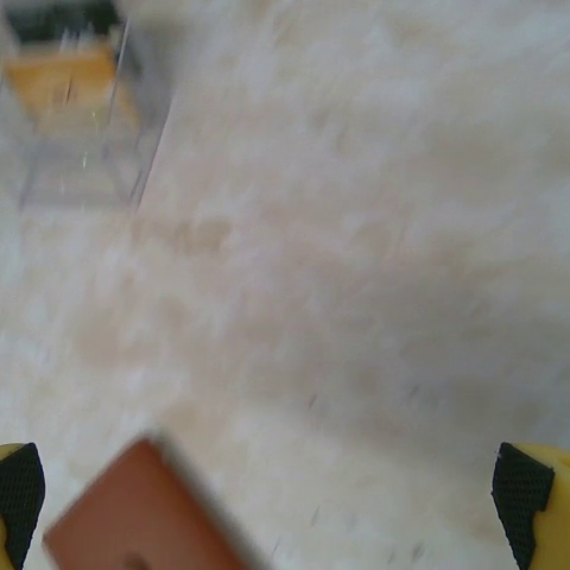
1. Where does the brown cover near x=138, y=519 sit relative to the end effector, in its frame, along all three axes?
left by 6.3 cm / down by 12.8 cm / forward by 8.8 cm
